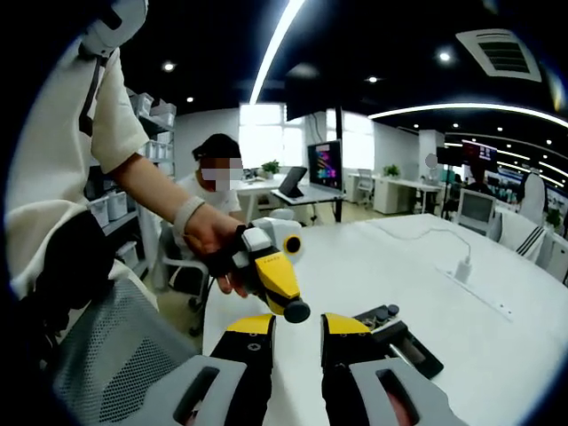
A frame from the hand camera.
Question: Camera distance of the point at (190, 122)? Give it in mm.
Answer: Around 3510 mm

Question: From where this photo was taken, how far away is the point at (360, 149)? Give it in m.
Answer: Around 4.549 m

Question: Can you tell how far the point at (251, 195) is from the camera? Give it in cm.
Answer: Around 210.2 cm

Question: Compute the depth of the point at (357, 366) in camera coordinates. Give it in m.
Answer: Around 0.053 m

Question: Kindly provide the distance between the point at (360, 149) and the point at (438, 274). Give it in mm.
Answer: Around 4912 mm

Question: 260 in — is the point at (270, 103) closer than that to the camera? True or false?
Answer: True

